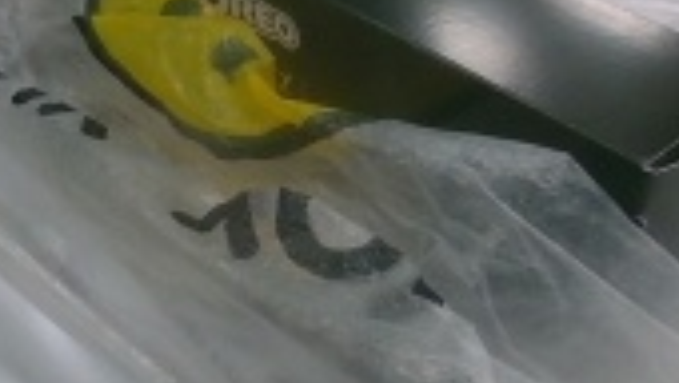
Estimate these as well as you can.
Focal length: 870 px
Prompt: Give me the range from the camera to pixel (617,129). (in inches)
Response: Roughly 6.3 in

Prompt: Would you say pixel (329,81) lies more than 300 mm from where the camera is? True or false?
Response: False

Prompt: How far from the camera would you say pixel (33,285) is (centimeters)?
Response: Roughly 20.3 cm

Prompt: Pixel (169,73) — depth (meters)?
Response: Roughly 0.207 m

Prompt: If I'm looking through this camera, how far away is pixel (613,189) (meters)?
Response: Roughly 0.159 m

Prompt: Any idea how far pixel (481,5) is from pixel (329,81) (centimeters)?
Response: Roughly 3.6 cm

